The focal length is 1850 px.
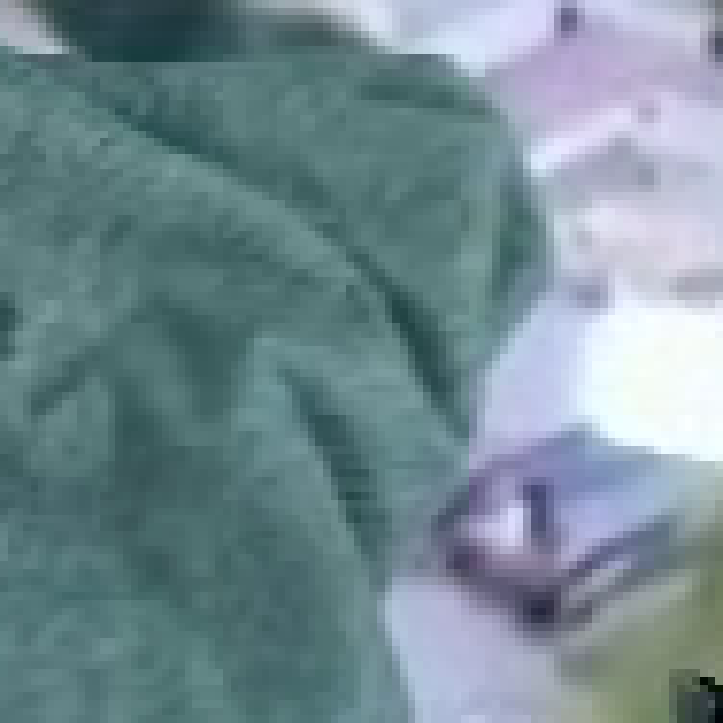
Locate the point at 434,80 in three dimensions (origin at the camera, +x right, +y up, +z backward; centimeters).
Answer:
(1.3, 5.1, -34.1)

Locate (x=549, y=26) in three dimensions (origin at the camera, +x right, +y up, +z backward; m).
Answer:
(0.035, 0.063, -0.355)

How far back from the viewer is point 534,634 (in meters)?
0.339

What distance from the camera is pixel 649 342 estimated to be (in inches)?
13.75

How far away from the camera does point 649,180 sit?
353 mm

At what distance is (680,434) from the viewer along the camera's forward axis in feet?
1.141

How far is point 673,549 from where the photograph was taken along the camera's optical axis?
0.345 metres

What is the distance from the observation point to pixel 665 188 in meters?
0.353

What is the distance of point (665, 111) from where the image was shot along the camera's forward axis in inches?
13.98

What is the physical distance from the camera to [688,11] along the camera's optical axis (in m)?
0.358

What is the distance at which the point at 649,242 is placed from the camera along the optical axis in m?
0.352

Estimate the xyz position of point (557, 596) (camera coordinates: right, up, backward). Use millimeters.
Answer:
(36, -43, -341)
